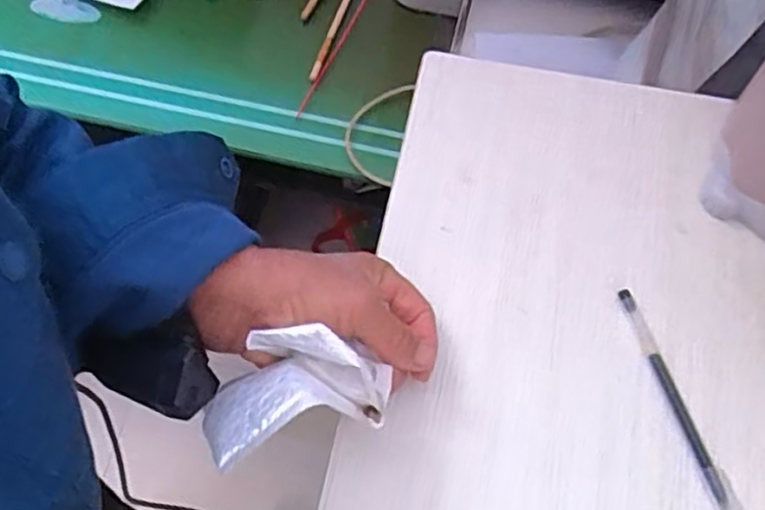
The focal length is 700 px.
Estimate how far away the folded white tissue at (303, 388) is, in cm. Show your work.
Edge pixels: (202, 423), (391, 369)
True span ~ 9.6 cm
Span in the image = sqrt((391 - 202)**2 + (423 - 369)**2) = 197 px
Depth = focal length * true span / span in the image = 700 * 9.6 / 197 = 34.1 cm
